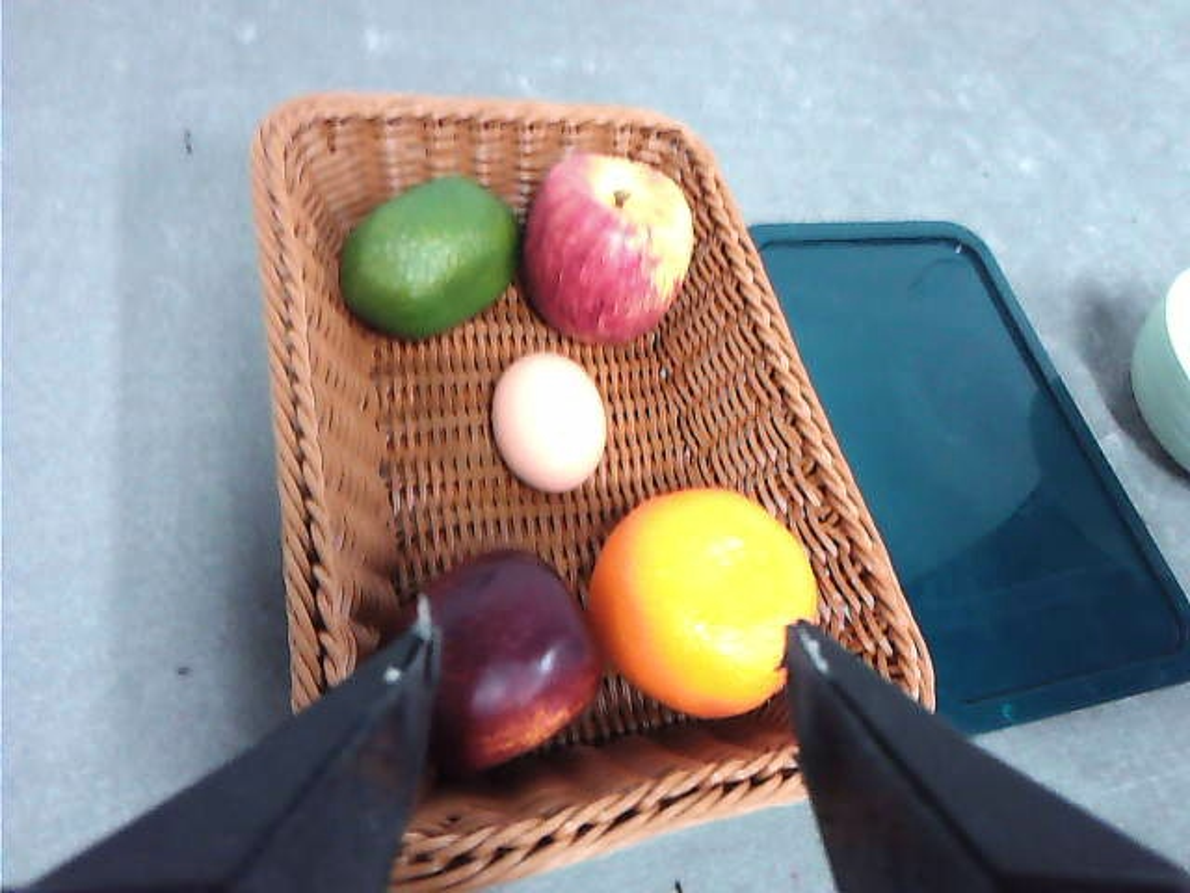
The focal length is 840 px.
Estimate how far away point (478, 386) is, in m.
0.361
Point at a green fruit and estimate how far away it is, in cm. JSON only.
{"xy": [430, 255], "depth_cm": 32.4}
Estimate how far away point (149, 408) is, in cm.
33.1
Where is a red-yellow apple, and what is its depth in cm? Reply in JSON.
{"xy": [607, 244], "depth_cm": 33.0}
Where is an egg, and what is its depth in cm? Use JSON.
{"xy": [549, 423], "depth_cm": 31.6}
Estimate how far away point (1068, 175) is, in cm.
57.2
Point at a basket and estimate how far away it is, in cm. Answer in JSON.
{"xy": [317, 373], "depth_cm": 28.9}
